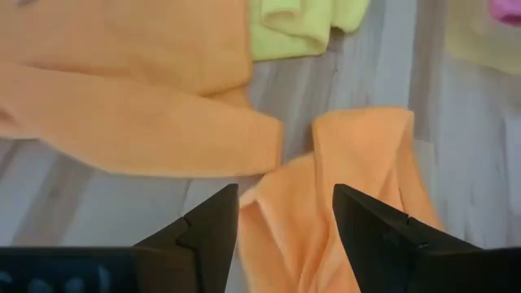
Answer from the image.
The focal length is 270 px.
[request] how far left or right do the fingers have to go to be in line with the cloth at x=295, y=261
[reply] 2.0 centimeters to the right.
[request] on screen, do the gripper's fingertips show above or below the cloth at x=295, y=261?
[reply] Above.
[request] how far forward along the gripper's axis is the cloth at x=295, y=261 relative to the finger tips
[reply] 9.0 centimeters.
